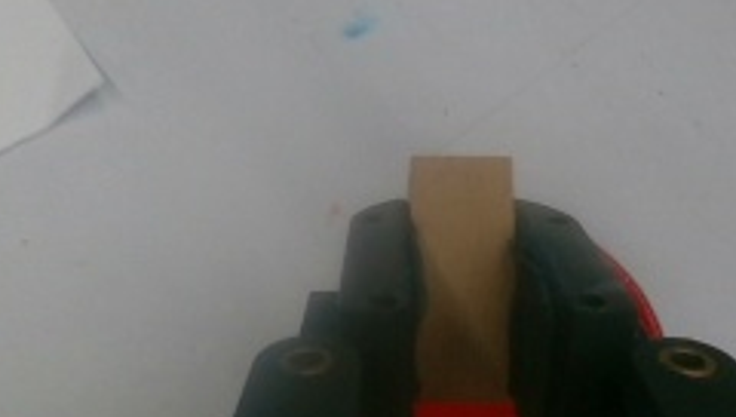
Which one's nearer, point x=381, y=308 or the small tan wooden block near x=461, y=265? Answer in a sentence.
Pretty sure it's point x=381, y=308.
what is distance between point x=599, y=409 and the small tan wooden block near x=461, y=265
Tell me briefly.
Roughly 1.3 inches in a straight line.
From this vantage point, how far off is point x=731, y=222? Tell me briefly.
7.5 inches or so.
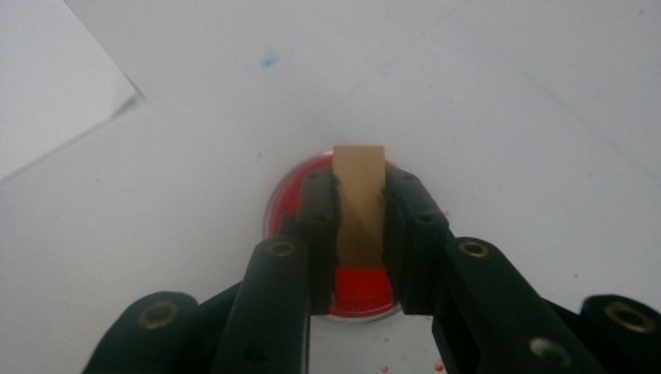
Which one's nearer, point x=127, y=33 or point x=484, y=19? Answer in a sentence.
Pretty sure it's point x=127, y=33.
what is distance between point x=563, y=264 and point x=357, y=243
Tell me briefly.
Roughly 5.6 inches in a straight line.
From this vantage point, how far off is the wooden stamp near x=359, y=204? Tell me briefly.
3.9 inches or so.
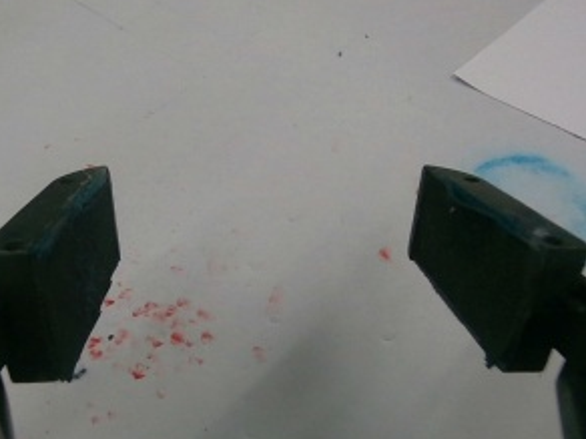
Which one's nearer, point x=157, y=75 or point x=167, y=189? Answer in a sentence.
Pretty sure it's point x=167, y=189.
what is distance between point x=334, y=111 and point x=157, y=75
Tell me briefly.
Roughly 3.9 inches in a straight line.
From this vantage point, how far off is point x=334, y=111? Tell me briefly.
7.8 inches or so.
